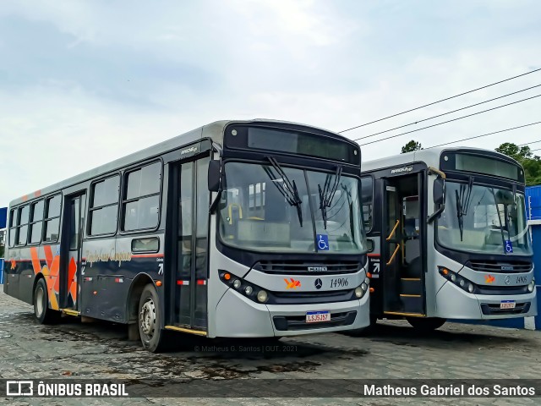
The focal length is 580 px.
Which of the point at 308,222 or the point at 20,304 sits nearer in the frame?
the point at 308,222

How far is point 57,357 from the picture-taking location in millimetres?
8523

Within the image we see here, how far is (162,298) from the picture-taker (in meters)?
8.10

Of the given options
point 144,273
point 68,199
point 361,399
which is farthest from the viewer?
point 68,199

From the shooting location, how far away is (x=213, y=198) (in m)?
7.21

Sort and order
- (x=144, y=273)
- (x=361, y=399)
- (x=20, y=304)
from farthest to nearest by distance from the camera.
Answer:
1. (x=20, y=304)
2. (x=144, y=273)
3. (x=361, y=399)

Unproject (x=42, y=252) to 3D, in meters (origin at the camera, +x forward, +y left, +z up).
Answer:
(13.56, 5.35, -1.16)

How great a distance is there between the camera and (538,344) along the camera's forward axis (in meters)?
9.92

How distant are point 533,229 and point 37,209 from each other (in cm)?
1159

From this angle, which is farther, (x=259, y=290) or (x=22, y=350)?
(x=22, y=350)

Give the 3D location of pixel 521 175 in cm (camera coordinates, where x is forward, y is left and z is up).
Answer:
(1074, -466, 51)

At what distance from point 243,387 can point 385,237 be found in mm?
5057

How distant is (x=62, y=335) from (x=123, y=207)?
3.38m

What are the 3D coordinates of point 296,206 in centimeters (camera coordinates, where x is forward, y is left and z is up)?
(752, -34, -5)

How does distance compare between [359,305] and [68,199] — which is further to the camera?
[68,199]

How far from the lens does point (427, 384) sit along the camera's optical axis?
6.52 m

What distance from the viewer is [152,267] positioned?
847 centimetres

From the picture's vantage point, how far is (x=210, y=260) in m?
7.14

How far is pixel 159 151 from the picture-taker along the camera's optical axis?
28.9 ft

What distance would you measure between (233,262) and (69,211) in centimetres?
682

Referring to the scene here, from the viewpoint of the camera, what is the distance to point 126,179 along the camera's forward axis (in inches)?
387

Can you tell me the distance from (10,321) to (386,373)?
33.8ft

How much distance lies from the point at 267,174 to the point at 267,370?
2.48 metres
